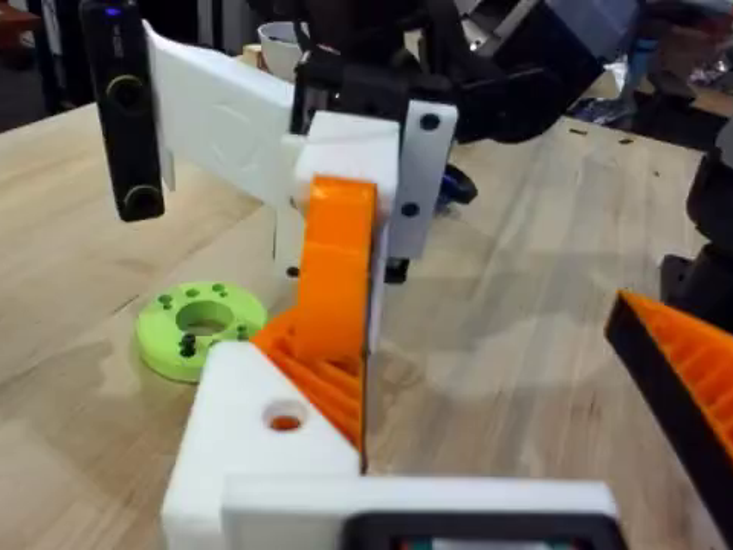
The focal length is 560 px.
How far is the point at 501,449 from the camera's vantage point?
1.164 ft

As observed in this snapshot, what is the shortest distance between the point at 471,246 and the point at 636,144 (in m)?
0.47

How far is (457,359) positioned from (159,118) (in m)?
0.26

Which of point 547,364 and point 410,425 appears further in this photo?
point 547,364

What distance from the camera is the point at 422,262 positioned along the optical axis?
516 millimetres

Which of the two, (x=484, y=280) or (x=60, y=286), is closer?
(x=60, y=286)

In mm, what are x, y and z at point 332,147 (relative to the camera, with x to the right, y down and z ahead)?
(-11, -42, 184)

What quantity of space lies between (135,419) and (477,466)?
0.693ft

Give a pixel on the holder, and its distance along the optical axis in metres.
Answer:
(159,338), 0.365 metres

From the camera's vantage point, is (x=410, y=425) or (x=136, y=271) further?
(x=136, y=271)

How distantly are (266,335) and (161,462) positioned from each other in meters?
0.20

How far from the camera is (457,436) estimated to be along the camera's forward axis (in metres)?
0.36

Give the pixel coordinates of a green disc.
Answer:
(200, 324)

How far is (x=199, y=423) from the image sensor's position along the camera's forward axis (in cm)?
12.8

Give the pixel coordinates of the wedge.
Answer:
[335, 291]

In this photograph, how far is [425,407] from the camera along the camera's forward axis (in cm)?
37.5

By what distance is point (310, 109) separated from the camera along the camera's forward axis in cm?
22.1

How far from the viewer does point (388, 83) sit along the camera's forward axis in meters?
0.21

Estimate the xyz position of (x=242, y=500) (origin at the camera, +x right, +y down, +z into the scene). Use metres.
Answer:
(-0.024, 0.044, 0.107)

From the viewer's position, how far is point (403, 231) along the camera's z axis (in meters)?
0.24
